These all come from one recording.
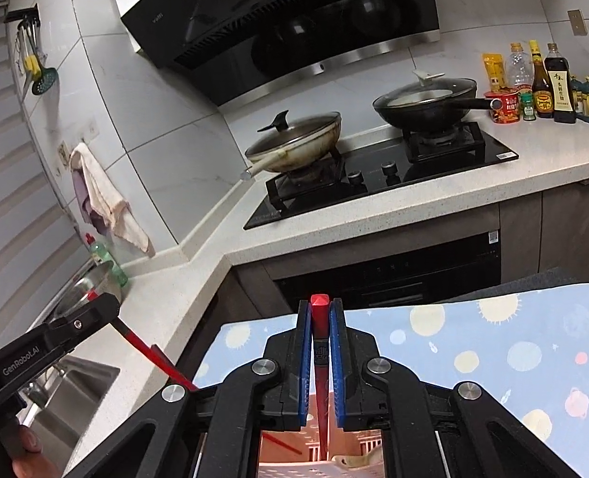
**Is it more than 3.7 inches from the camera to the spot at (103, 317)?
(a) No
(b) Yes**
b

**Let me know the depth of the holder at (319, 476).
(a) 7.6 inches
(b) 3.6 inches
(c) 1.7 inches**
a

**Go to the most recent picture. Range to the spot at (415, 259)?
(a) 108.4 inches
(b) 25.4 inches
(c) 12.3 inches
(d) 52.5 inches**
b

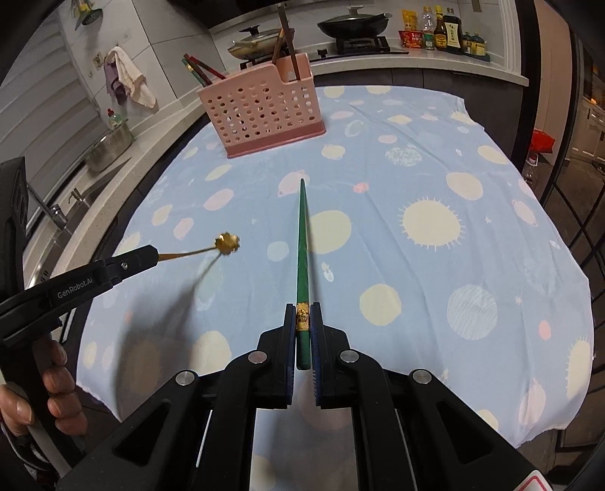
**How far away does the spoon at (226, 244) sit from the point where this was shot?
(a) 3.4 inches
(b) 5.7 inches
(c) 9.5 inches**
c

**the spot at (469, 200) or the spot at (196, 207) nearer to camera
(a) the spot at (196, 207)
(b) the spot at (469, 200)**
b

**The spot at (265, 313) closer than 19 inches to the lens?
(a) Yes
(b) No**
a

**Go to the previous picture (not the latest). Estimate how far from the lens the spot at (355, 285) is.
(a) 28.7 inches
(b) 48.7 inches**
a

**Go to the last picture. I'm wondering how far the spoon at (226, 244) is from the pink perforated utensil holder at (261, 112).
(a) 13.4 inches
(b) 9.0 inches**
b

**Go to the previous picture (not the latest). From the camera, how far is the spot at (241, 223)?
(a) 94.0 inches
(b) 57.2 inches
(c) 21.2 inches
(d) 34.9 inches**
d

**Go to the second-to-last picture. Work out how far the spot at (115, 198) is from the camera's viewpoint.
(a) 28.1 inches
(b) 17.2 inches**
a

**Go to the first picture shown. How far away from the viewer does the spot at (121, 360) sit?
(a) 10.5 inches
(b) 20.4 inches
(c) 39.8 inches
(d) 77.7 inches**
b

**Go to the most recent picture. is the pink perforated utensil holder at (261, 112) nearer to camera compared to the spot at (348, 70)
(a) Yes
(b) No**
a

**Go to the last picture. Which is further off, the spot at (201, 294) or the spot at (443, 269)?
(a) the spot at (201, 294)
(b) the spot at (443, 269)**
a

